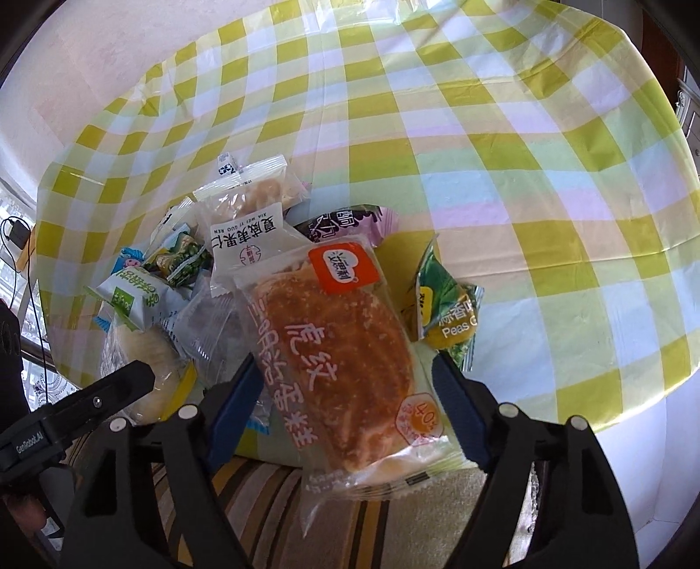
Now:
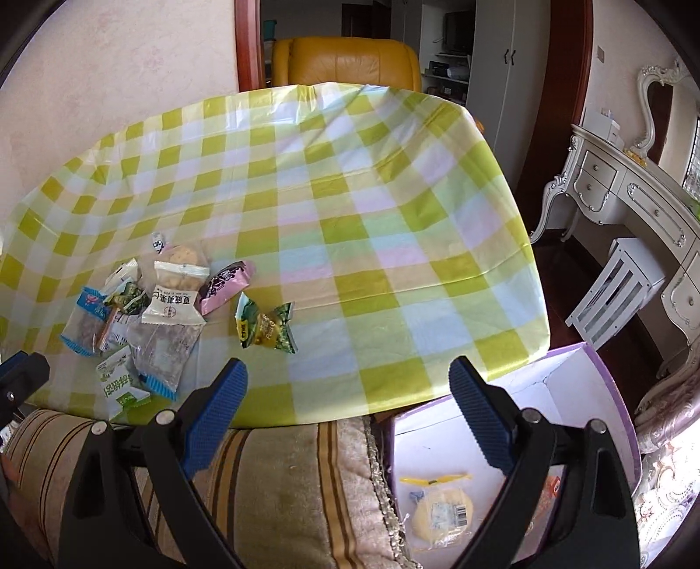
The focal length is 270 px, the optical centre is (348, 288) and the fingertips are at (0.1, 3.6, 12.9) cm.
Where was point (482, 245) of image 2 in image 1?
[665, 213]
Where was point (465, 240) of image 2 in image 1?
[646, 199]
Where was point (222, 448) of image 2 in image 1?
[353, 526]
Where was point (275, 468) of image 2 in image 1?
[437, 552]
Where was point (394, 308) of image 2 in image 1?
[594, 288]
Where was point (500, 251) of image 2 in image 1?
[682, 227]
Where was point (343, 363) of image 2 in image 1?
[539, 378]
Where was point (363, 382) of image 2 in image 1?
[559, 409]
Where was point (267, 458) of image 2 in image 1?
[425, 540]
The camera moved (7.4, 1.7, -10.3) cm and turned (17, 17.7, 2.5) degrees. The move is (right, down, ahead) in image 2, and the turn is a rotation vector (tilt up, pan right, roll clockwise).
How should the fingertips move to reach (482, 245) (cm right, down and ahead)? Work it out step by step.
Same point in image 1: (665, 213)
Lens distortion: too large to triangulate
Estimated depth: about 30.0 cm
Right of the camera: about 16.4 cm
Down from the camera: about -5.2 cm
From the fingertips = (right, down, depth) - fingertips = (16.4, -5.2, 30.0) - (0.1, 3.6, 12.9) = (16.3, -8.8, 17.1) cm
Between the fingers? no
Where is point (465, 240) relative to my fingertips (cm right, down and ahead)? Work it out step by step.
Same point in image 1: (646, 199)
Lens distortion: too large to triangulate
Estimated depth: about 31.6 cm
Right of the camera: about 14.8 cm
Down from the camera: about -6.1 cm
From the fingertips = (right, down, depth) - fingertips = (14.8, -6.1, 31.6) - (0.1, 3.6, 12.9) = (14.7, -9.7, 18.7) cm
Between the fingers? no
